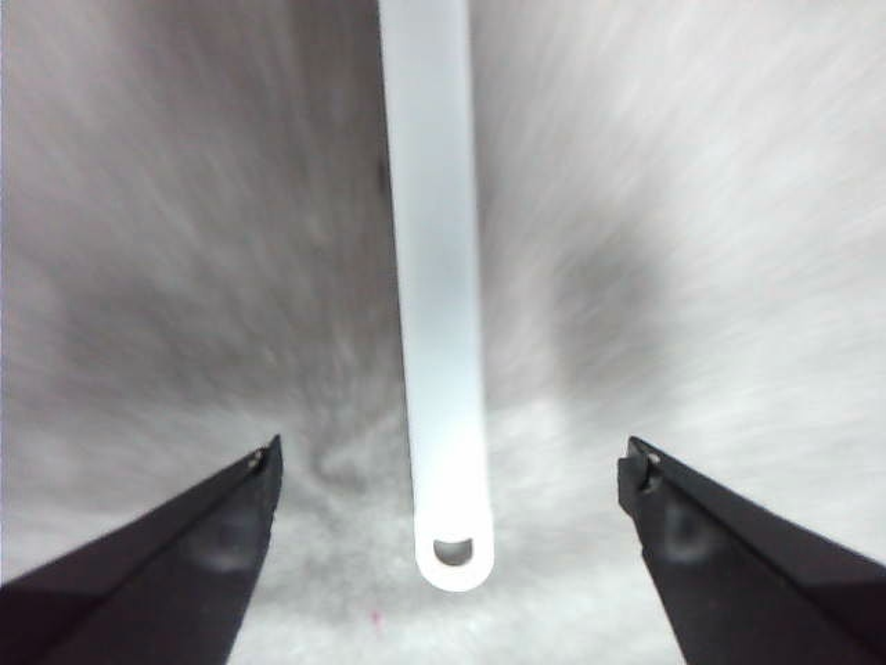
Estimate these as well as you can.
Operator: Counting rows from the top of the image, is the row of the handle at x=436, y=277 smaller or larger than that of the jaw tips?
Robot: smaller
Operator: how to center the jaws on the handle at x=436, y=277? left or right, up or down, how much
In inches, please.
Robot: left: 0.2, then up: 1.2
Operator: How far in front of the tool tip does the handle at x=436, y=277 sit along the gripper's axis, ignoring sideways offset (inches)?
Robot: 1.3
